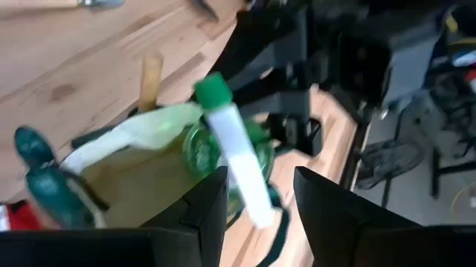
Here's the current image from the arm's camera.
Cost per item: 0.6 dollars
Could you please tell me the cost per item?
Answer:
0.6 dollars
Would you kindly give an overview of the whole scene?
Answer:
Black gripper fingers reach in from the bottom edge, over a light wooden surface with a cluster of green, white and tan items. Another black mechanical assembly, which looks like part of a robot, extends in from the upper right. Beyond the edge of the surface, the background is blurry, with a greyish floor and dark shapes.
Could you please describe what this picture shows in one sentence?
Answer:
A blurry wrist-camera view shows black gripper fingers near a white object with a green end, above a wooden surface with assorted items on it.
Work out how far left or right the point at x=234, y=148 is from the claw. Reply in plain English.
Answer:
The lateral move that lines the hand up with the point at x=234, y=148 is 1.4 cm to the left.
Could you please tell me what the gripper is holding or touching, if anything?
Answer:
Apparently a white object with a green end.
